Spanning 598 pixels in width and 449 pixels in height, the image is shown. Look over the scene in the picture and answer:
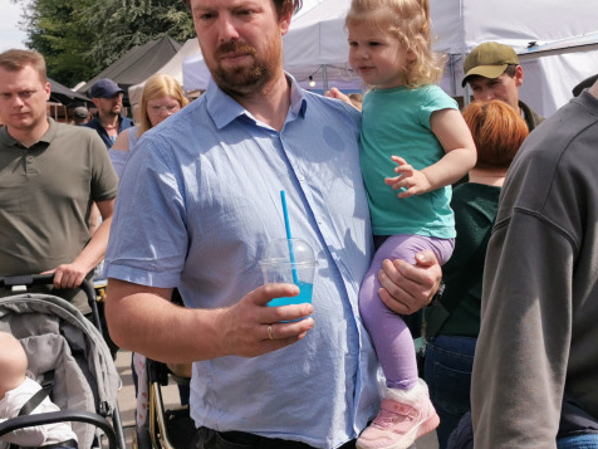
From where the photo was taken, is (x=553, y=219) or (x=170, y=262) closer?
(x=553, y=219)

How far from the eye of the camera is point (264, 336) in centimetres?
179

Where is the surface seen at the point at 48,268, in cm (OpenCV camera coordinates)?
(-128, 22, 450)

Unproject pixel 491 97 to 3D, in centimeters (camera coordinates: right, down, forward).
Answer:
(111, -73, 477)

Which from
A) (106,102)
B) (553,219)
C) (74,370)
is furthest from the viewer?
(106,102)

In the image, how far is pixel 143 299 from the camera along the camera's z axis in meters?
2.09

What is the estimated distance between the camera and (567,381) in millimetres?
1741

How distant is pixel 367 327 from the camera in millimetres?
2340

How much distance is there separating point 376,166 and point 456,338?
1039 millimetres

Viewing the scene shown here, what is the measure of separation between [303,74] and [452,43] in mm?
3399

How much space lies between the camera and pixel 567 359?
166 cm

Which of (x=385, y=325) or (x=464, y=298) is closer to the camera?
(x=385, y=325)

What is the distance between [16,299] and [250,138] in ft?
6.91

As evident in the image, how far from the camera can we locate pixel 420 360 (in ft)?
15.7

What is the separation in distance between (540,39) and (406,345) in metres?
5.78

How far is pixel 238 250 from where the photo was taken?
7.09 feet

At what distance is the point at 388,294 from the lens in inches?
89.3

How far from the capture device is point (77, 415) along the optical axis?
136 inches

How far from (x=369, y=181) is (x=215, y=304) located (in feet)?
2.03

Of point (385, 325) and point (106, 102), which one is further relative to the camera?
point (106, 102)

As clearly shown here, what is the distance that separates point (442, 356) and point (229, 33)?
5.41ft

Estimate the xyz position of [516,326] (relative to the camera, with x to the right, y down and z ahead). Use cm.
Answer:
(42, 20, 162)

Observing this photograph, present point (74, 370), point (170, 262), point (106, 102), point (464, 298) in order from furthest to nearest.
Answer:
point (106, 102), point (74, 370), point (464, 298), point (170, 262)
